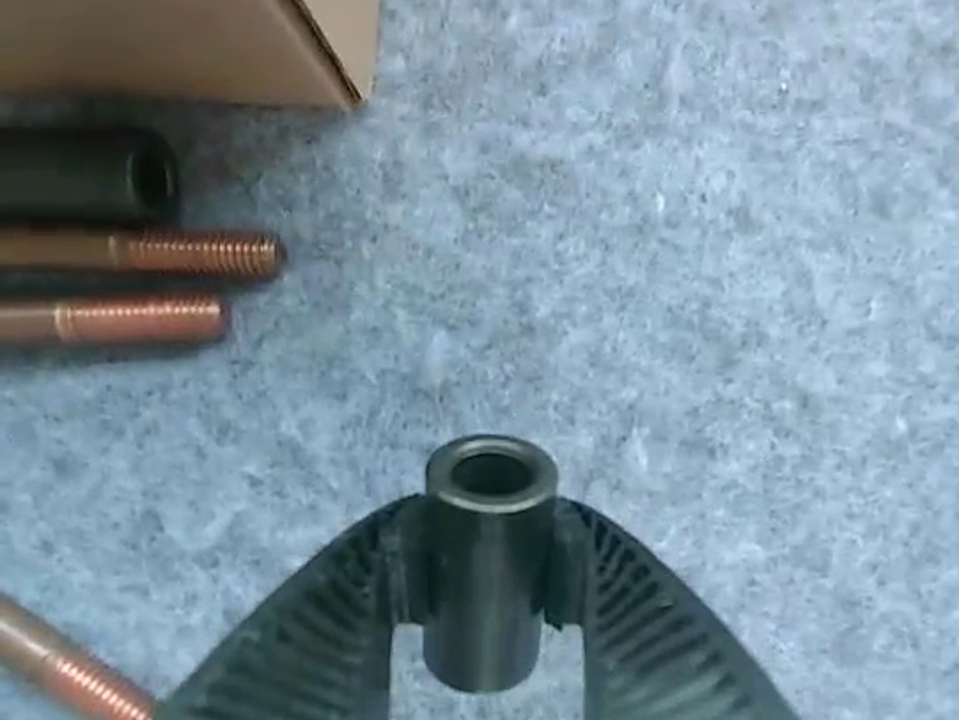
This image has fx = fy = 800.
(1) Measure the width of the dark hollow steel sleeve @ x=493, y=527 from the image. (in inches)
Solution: about 0.6 inches
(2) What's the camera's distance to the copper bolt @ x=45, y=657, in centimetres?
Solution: about 15.5 centimetres
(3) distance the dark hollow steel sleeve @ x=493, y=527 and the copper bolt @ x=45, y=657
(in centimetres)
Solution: about 10.9 centimetres
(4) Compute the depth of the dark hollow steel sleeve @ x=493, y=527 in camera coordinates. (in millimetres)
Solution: about 106 millimetres
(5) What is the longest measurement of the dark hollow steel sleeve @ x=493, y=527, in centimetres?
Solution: about 3.7 centimetres
